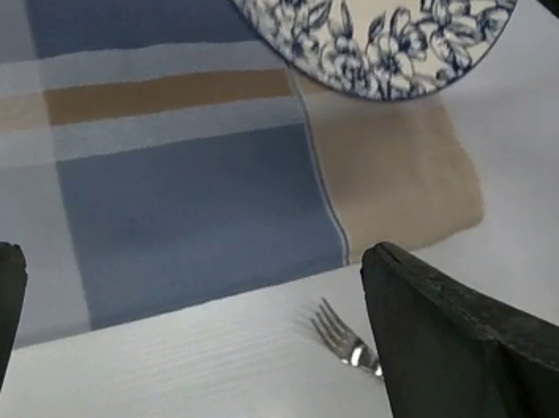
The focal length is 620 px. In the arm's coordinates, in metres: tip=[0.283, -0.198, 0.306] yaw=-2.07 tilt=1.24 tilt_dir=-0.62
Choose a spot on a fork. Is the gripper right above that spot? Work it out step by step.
Fork: pixel (337, 336)
Spot straight below the gripper: (60, 347)
Offset right in the image: about 0.208 m
Offset up in the image: about 0.013 m
Image right, in the arm's axes = (cos(yaw), sin(yaw)) = (cos(-2.07), sin(-2.07)) = (-0.479, -0.878)
Image up, in the arm's axes = (-sin(yaw), cos(yaw)) = (0.878, -0.479)
Move = offset right * image right + offset up * image up = 0.208 * (-0.479, -0.878) + 0.013 * (0.878, -0.479) = (-0.088, -0.189) m
Target = tip + move = (0.283, -0.198) + (-0.088, -0.189) = (0.195, -0.387) m
Distance to move = sqrt((-0.088)^2 + (-0.189)^2) = 0.208 m
Lined up (within 0.02 m)? 0.208 >= 0.02, so no
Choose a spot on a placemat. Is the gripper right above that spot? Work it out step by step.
Placemat: pixel (0, 49)
Spot straight below the gripper: (60, 347)
Offset right in the image: about -0.059 m
Offset up in the image: about 0.205 m
Image right, in the arm's axes = (cos(yaw), sin(yaw)) = (cos(-2.07), sin(-2.07)) = (-0.479, -0.878)
Image up, in the arm's axes = (-sin(yaw), cos(yaw)) = (0.878, -0.479)
Move = offset right * image right + offset up * image up = -0.059 * (-0.479, -0.878) + 0.205 * (0.878, -0.479) = (0.208, -0.046) m
Target = tip + move = (0.283, -0.198) + (0.208, -0.046) = (0.491, -0.244) m
Distance to move = sqrt(0.208^2 + (-0.046)^2) = 0.213 m
Lined up (within 0.02 m)? 0.213 >= 0.02, so no
